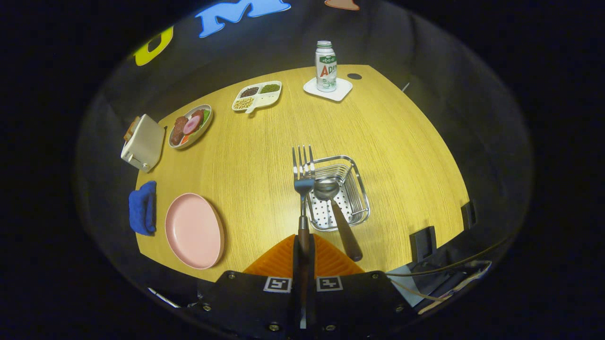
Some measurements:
[request] From where this photo was taken, how far away is the point at (369,121) (cm)?
[reply] 34 cm
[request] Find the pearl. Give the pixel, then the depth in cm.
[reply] no pearl in this image
[request] Find a pink plate. Give the pixel, then the depth in cm.
[reply] (194,230), 26 cm
[request] Work out how far the point at (294,191) is from the tabletop at (378,127). Give it in cm.
[reply] 26 cm
